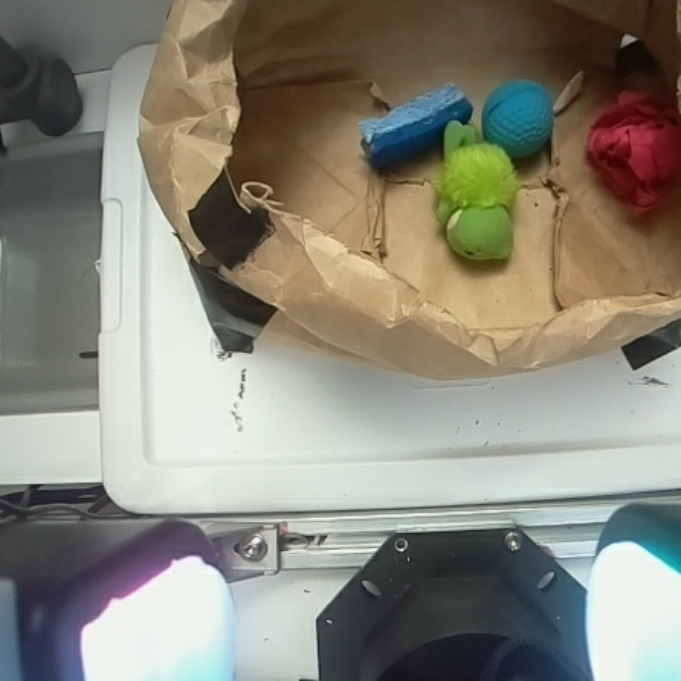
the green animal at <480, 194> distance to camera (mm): 264
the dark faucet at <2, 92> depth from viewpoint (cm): 28.8
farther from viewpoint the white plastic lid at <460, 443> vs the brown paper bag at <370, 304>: white plastic lid
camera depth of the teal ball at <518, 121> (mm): 263
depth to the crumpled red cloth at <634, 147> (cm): 24.5
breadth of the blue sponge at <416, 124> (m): 0.028
